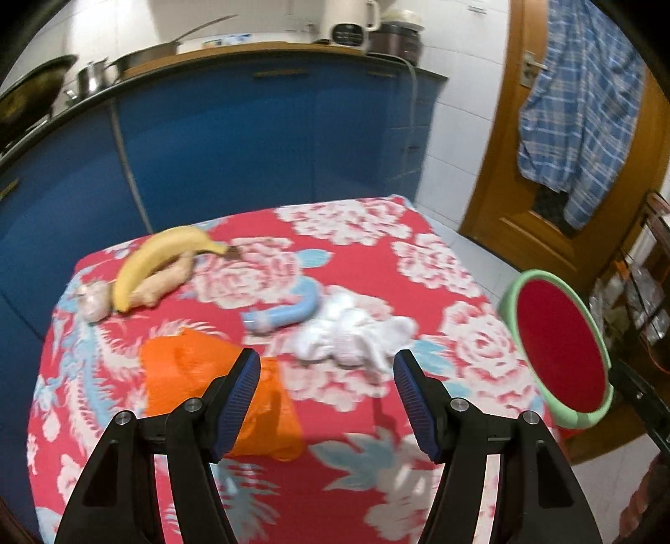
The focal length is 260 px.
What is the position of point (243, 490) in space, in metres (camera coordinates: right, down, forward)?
(-0.059, 0.140, 0.129)

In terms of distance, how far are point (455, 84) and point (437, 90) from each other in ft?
0.316

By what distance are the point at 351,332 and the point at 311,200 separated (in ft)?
2.156

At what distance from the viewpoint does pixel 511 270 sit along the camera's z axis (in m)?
1.103

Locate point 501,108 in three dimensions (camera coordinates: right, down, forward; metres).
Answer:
(0.728, -0.754, 0.710)

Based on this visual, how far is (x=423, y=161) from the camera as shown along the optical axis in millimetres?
1174

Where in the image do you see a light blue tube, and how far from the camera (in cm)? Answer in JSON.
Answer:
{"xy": [285, 313], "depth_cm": 21.3}

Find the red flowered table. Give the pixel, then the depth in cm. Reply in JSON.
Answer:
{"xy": [377, 260], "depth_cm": 28.6}

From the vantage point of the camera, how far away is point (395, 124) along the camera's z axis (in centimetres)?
82.2

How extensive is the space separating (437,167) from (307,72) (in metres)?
0.926

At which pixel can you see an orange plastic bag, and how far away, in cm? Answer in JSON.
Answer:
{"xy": [197, 377], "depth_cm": 13.5}

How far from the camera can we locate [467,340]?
217mm

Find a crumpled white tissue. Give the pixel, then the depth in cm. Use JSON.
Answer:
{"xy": [352, 334], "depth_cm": 17.8}

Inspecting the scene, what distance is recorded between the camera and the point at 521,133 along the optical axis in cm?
68.8

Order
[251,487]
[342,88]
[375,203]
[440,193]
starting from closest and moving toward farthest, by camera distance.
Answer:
[251,487], [375,203], [342,88], [440,193]

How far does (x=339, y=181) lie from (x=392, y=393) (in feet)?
2.453

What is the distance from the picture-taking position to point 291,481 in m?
0.138

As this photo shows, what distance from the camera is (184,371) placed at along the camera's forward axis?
13.1cm

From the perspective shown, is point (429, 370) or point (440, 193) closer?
point (429, 370)

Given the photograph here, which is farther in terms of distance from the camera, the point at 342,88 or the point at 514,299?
the point at 342,88

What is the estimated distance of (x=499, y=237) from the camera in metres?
1.084

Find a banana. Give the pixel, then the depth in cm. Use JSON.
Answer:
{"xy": [158, 255], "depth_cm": 25.3}
